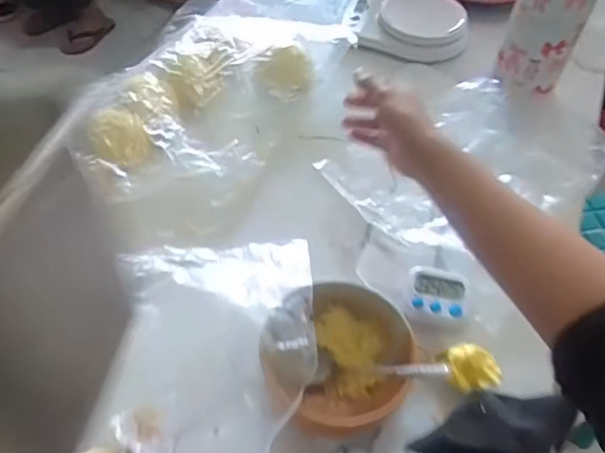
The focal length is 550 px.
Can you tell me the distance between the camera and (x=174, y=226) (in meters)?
0.592

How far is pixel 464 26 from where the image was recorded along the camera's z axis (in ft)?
2.606

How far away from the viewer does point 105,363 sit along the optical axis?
0.786 ft

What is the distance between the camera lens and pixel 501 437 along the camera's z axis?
0.435 meters

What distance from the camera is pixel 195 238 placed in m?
0.589

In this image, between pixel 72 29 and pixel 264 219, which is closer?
pixel 264 219

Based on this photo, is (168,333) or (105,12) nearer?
(168,333)

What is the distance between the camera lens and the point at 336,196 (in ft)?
2.115

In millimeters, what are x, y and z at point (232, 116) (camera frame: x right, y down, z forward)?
(-85, -133, 675)

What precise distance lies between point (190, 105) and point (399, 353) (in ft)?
1.282

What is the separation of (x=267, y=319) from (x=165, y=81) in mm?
368

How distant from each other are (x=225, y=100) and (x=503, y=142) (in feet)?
1.149

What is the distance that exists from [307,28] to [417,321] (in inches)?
17.22

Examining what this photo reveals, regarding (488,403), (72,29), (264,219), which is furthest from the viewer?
(72,29)

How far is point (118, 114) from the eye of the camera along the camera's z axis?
64.3cm

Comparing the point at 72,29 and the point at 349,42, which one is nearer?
the point at 349,42

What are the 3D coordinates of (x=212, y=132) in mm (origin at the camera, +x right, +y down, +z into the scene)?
(-107, -110, 660)

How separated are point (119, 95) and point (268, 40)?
0.679 ft

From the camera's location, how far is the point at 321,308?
512 millimetres

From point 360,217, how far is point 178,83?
281mm

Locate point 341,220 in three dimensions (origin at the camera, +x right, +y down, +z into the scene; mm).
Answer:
(44, -7, 626)

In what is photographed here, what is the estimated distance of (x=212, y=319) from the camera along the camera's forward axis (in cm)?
48.2

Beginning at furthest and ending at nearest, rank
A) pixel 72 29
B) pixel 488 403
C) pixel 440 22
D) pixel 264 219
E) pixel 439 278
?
1. pixel 72 29
2. pixel 440 22
3. pixel 264 219
4. pixel 439 278
5. pixel 488 403
